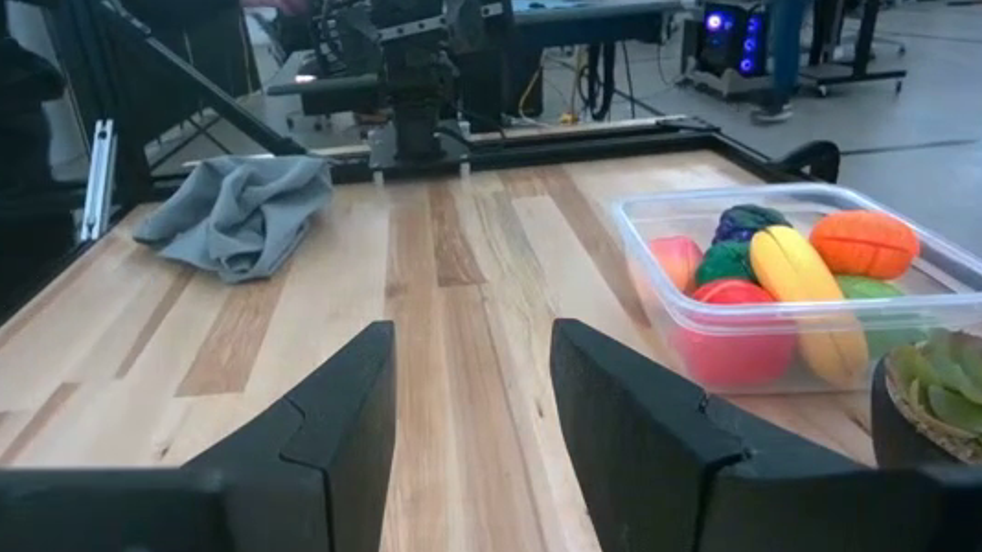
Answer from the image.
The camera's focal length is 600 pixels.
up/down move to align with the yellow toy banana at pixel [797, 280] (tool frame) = 7.8 centimetres down
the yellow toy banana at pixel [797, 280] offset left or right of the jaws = 19.5 centimetres right
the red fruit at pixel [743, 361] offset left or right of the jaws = 16.2 centimetres right
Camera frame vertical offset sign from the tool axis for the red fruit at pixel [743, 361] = down
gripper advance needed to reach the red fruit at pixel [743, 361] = 17.6 centimetres
